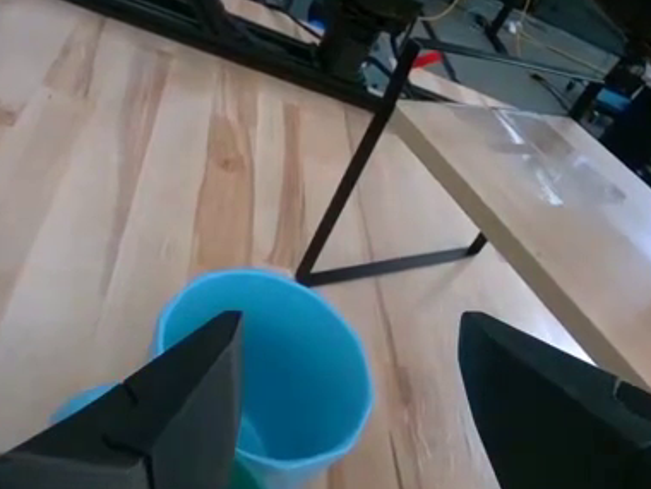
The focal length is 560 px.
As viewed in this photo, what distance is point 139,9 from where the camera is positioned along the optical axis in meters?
0.537

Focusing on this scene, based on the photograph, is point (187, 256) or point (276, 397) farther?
point (187, 256)

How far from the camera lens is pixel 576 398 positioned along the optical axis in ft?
0.236

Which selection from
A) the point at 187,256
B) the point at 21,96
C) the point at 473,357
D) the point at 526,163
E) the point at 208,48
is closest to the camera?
the point at 473,357

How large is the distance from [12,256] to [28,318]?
0.043 metres

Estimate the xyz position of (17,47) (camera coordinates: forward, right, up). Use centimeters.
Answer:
(44.2, -25.0, 16.0)

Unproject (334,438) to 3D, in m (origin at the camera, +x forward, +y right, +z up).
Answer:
(0.215, 0.003, -0.075)

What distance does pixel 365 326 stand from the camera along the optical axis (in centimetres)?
38.7

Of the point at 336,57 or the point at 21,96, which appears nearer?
the point at 21,96

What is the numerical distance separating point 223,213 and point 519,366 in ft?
1.120

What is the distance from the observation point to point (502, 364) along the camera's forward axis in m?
0.089

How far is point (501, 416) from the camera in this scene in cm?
9.1

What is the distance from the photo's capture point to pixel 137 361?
294 millimetres

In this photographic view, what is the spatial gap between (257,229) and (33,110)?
18.4cm

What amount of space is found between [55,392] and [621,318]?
0.264m

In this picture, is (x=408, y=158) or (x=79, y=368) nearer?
(x=79, y=368)

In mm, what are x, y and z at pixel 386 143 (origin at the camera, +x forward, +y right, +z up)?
(599, 65, 109)

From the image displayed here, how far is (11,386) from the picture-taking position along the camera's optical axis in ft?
0.841

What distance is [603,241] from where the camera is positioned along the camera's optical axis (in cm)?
29.5

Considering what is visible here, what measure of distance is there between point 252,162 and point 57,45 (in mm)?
196

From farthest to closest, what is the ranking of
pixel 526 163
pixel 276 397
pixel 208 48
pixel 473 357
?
pixel 208 48
pixel 526 163
pixel 276 397
pixel 473 357

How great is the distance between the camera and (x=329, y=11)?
1.917 ft

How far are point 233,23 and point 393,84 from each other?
33.6 centimetres
